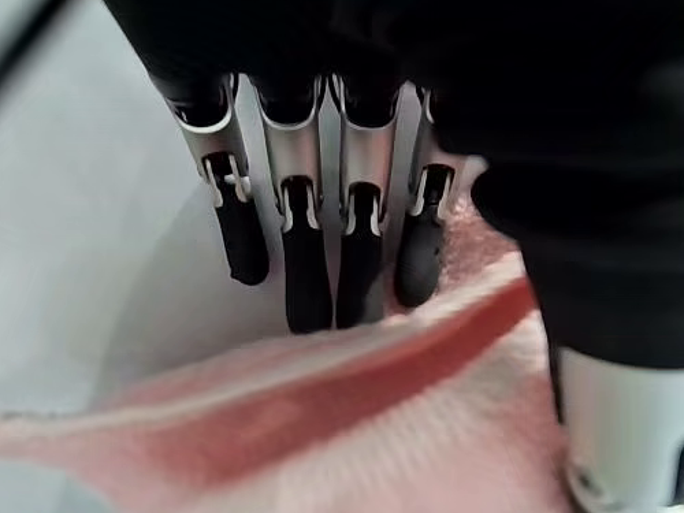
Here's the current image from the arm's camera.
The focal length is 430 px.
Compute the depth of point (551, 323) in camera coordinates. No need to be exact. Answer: 8 cm.
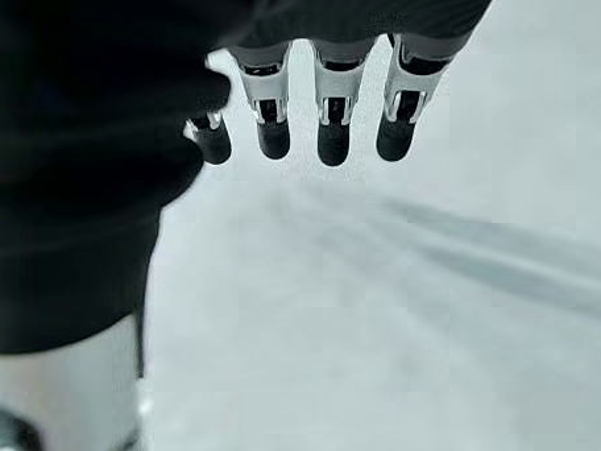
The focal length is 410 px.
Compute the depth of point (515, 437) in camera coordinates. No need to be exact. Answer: 17 cm.
